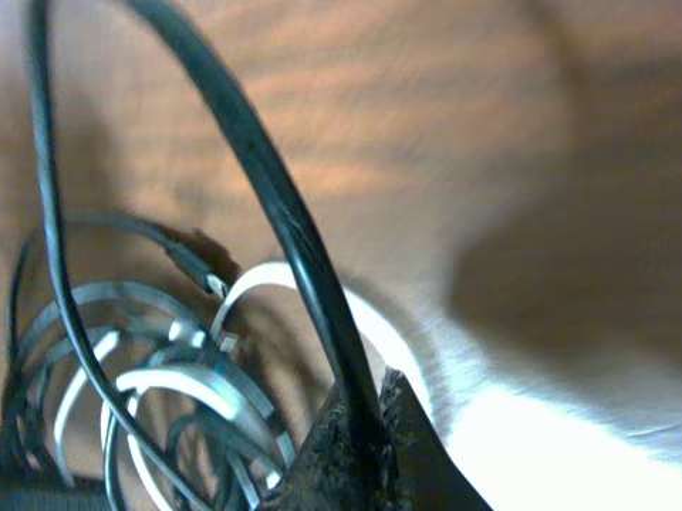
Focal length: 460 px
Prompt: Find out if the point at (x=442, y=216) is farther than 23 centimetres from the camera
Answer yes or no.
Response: No.

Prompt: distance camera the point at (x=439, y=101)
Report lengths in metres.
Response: Around 0.123 metres.

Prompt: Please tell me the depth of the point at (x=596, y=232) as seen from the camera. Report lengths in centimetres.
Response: Around 10.5 centimetres.

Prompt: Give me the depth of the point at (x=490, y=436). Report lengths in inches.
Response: Around 4.7 inches.

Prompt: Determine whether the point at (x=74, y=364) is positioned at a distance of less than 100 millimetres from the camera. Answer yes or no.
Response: No.

